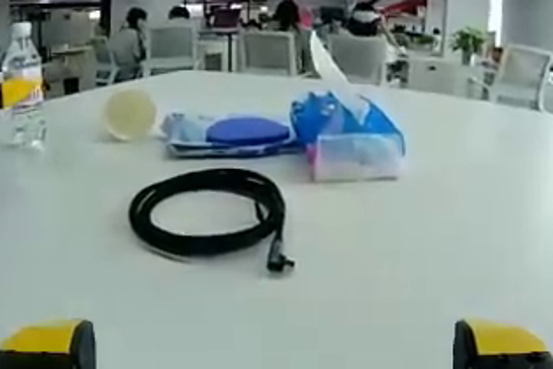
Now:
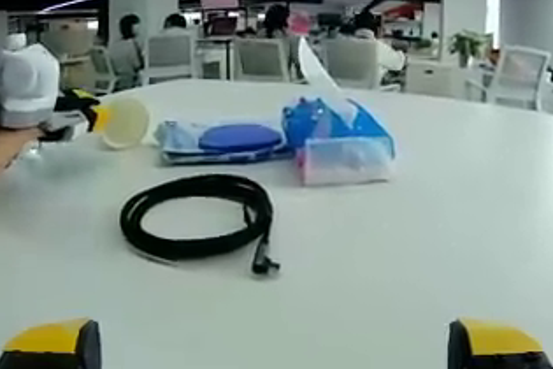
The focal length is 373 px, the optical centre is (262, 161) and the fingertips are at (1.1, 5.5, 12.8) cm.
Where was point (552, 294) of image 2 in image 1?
out of view
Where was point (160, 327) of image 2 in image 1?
[173, 326]
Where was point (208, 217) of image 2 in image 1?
[219, 213]
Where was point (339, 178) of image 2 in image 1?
[349, 174]
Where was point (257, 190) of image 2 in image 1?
[268, 185]
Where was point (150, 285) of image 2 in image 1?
[159, 281]
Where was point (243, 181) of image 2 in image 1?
[253, 176]
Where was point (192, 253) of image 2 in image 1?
[204, 249]
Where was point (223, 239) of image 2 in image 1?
[236, 236]
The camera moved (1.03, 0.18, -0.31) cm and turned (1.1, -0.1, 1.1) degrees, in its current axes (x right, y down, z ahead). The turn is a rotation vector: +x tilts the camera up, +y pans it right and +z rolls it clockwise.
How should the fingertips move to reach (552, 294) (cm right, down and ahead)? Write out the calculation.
Same point in image 1: out of view, so can't triangulate
Estimated depth ≈ 18.7 cm
Right of the camera ≈ 20.1 cm
Down from the camera ≈ 9.2 cm
Offset = (right, down, depth) − fingertips = (20.1, 9.2, 18.7) − (1.1, 5.5, 12.8) = (19.0, 3.7, 5.9) cm
Would the fingertips close on that exact spot? no
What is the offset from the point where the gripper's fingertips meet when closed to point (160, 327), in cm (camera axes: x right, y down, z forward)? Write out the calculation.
Same point in image 1: (173, 326)
Lens distortion: too large to triangulate
Estimated depth ≈ 18.7 cm
Right of the camera ≈ -5.7 cm
Down from the camera ≈ 9.2 cm
Offset = (right, down, depth) − fingertips = (-5.7, 9.2, 18.7) − (1.1, 5.5, 12.8) = (-6.8, 3.7, 5.9) cm
Would the fingertips close on that exact spot? no
